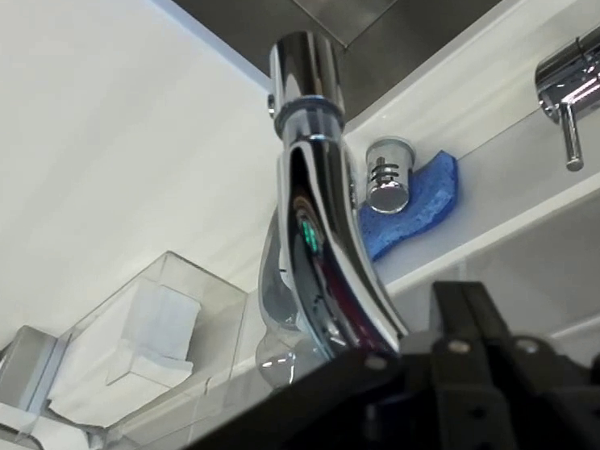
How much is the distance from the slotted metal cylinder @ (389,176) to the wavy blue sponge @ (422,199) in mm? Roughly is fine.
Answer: 35 mm
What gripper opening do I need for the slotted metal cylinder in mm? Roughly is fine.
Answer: 39 mm
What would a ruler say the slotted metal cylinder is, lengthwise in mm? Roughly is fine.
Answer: 70 mm
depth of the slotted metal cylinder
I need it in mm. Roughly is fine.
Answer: 519 mm
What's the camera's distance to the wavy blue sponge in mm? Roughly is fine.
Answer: 521 mm
